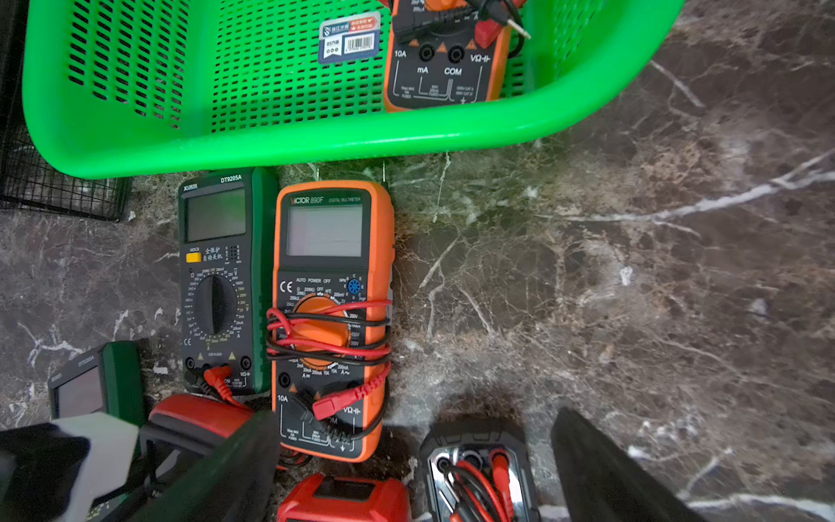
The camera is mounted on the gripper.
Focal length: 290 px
**If one person said the green-cased meter at (220, 279) is left of the small barcoded label at (350, 42) and another said the small barcoded label at (350, 42) is left of the green-cased meter at (220, 279), which claim would be wrong, the first claim or the second claim?**
the second claim

**In a mirrored copy of this image, which would be further left, the small barcoded label at (350, 42) or the green-cased meter at (220, 279)?**
the small barcoded label

